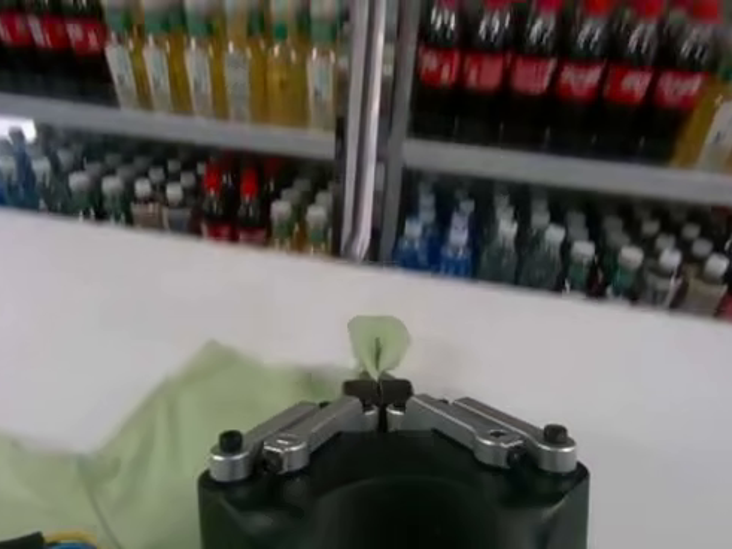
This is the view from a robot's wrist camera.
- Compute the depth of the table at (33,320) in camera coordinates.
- 27.7 cm
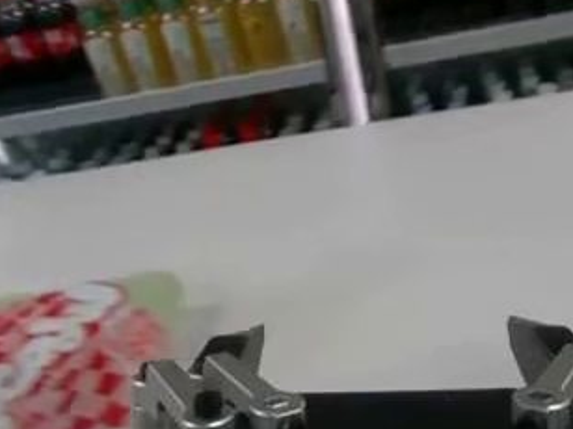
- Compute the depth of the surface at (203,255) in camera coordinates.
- 44.8 cm
